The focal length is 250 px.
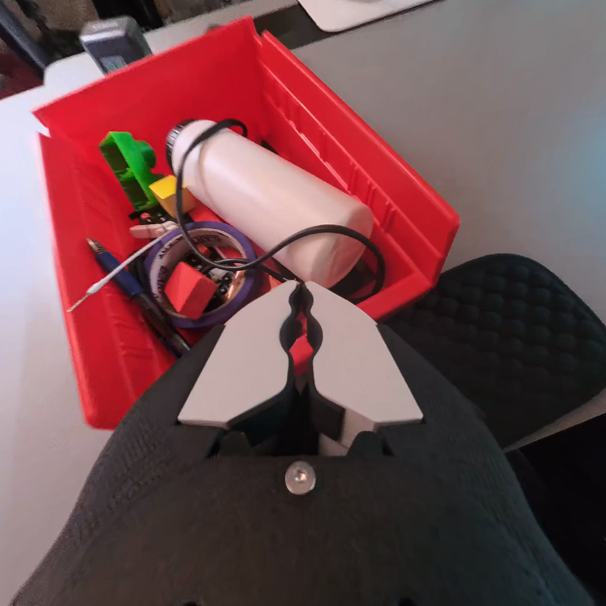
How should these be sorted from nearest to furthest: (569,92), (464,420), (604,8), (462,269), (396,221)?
(464,420) < (396,221) < (462,269) < (569,92) < (604,8)

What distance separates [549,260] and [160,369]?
0.335m

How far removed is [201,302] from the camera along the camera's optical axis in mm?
183

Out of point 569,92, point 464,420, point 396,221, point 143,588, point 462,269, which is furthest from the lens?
point 569,92

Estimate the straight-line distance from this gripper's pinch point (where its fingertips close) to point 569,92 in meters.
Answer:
0.427

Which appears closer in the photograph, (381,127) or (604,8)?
(381,127)

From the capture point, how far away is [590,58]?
0.318 metres

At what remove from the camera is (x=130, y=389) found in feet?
0.479

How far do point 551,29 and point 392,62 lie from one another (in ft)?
0.718

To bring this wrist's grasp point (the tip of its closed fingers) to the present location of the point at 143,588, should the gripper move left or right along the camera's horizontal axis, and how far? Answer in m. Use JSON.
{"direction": "left", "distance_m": 0.023}

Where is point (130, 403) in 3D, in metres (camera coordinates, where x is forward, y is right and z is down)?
(0.141, -0.096, 0.056)

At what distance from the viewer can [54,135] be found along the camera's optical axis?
221 millimetres

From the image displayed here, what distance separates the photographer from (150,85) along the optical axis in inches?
9.36

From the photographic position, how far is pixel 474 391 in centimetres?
18.0

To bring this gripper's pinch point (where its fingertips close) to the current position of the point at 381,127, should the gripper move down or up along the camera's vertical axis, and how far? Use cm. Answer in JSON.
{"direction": "up", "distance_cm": 20.5}

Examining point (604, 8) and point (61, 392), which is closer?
point (61, 392)

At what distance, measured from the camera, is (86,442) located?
8.37 inches

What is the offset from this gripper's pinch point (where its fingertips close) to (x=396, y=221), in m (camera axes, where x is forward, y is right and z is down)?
(0.034, 0.066, -0.048)

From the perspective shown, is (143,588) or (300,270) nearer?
(143,588)

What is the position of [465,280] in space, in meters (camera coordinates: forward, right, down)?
(0.211, 0.134, -0.019)

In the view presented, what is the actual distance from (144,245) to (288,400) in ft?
0.814

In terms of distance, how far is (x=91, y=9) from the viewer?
1.945 m

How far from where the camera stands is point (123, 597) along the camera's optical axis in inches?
1.45

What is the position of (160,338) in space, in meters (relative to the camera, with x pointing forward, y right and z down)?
(0.187, -0.105, 0.026)

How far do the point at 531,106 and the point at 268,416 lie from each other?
1.462 feet

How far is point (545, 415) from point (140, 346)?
276mm

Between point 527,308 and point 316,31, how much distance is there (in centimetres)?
50.3
